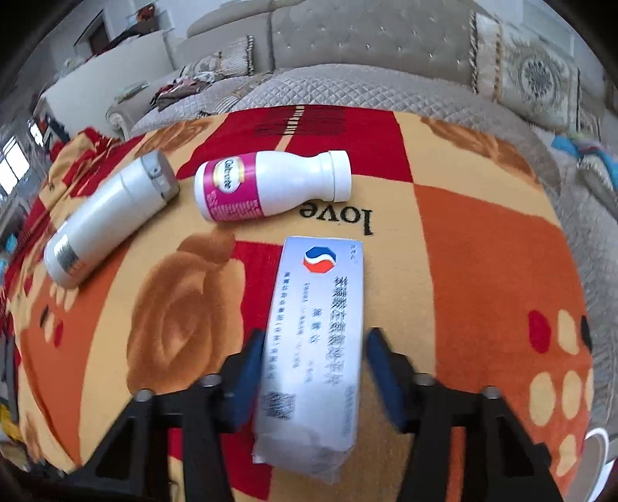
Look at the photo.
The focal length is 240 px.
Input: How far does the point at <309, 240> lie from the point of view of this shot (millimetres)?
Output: Somewhere near 138 millimetres.
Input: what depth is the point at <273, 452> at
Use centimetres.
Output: About 8.2 centimetres.
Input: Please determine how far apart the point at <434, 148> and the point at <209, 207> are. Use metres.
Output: Approximately 0.235 metres.
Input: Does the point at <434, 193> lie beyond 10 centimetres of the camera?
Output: Yes
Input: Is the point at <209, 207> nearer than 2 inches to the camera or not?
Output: No
